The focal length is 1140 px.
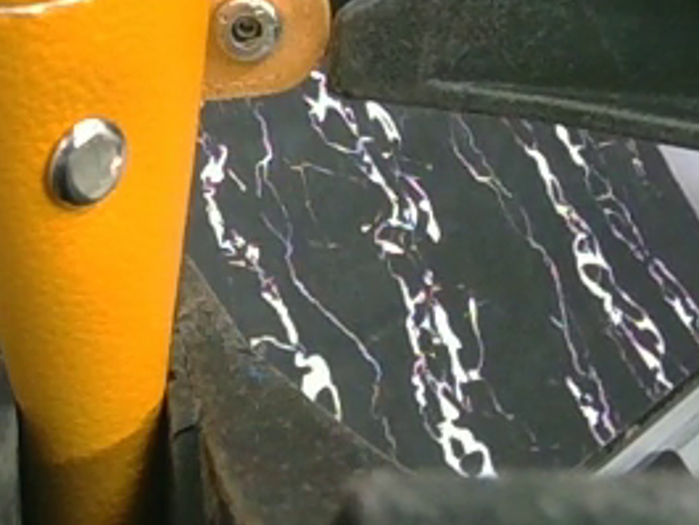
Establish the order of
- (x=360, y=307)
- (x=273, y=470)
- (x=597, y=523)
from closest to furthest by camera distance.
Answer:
1. (x=597, y=523)
2. (x=273, y=470)
3. (x=360, y=307)

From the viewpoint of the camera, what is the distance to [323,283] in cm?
53.0

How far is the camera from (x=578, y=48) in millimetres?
156

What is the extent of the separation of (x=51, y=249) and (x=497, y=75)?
8.9cm

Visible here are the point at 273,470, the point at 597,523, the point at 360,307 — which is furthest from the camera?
the point at 360,307

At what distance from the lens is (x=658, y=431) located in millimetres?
650

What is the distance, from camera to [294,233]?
20.77 inches

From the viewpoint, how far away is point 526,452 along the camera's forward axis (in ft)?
1.900

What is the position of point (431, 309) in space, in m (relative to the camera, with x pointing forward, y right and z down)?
(0.569, 0.036, 0.022)

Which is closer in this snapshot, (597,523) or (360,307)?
(597,523)

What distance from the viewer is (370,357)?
53.3 cm

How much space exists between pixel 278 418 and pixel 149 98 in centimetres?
2.9

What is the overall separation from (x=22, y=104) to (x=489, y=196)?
0.562m

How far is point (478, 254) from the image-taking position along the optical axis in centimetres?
60.6

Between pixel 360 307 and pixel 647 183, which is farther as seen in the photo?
pixel 647 183

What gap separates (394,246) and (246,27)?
16.61 inches

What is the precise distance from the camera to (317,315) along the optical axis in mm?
520

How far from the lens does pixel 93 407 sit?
0.292ft

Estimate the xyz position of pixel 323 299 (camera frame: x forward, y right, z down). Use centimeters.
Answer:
(52.6, -1.4, 1.6)

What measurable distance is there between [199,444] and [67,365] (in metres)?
0.012

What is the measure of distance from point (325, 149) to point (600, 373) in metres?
0.194

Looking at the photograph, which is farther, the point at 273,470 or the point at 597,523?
the point at 273,470

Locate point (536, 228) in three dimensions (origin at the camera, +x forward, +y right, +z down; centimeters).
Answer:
(64.3, 9.6, -2.0)
